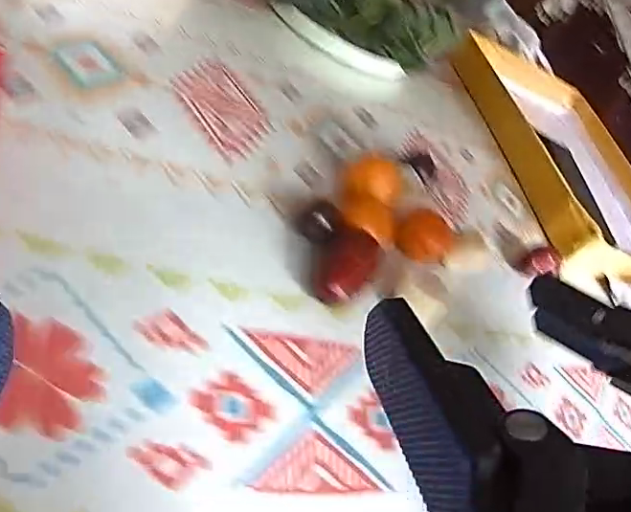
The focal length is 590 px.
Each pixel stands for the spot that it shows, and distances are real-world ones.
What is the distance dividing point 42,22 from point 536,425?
1.196 feet

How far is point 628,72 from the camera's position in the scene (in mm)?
1553

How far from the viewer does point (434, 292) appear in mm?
343

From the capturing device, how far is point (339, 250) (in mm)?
305

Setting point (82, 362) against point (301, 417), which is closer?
point (82, 362)

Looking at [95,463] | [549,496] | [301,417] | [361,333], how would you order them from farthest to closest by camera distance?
[361,333] → [301,417] → [95,463] → [549,496]

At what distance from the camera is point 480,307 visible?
0.386m

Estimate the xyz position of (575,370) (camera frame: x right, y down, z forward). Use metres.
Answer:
(0.194, 0.090, 0.402)

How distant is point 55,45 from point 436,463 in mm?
334

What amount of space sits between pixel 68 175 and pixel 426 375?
230mm

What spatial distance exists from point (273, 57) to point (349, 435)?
0.304m

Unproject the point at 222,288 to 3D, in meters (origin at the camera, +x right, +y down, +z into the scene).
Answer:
(-0.044, 0.016, 0.281)

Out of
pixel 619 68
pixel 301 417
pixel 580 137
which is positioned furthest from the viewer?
pixel 619 68

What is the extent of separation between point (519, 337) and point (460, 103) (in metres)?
0.289

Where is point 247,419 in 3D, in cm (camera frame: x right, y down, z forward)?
(-2.7, 7.1, 24.6)

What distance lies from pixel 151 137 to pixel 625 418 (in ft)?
1.313

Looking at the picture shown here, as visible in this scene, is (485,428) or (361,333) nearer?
(485,428)

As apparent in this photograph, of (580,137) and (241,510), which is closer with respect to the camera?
(241,510)

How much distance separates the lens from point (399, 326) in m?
0.109

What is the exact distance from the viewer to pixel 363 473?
260 mm

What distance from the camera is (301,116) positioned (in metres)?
0.413

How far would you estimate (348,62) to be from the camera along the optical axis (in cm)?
50.1

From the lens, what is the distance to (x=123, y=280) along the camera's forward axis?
253mm
